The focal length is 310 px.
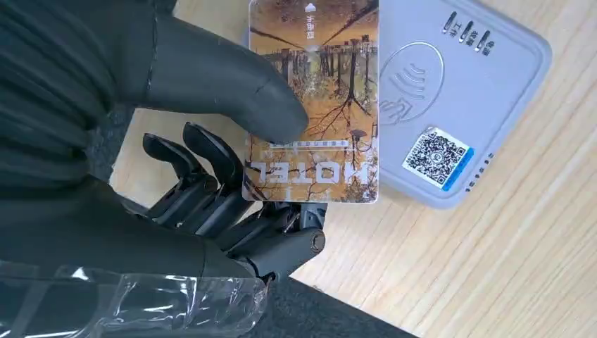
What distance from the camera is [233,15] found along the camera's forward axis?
0.166 metres

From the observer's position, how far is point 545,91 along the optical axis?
153mm

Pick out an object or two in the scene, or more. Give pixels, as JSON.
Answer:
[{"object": "hotel key card", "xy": [310, 105]}, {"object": "grey card reader", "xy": [450, 105]}]
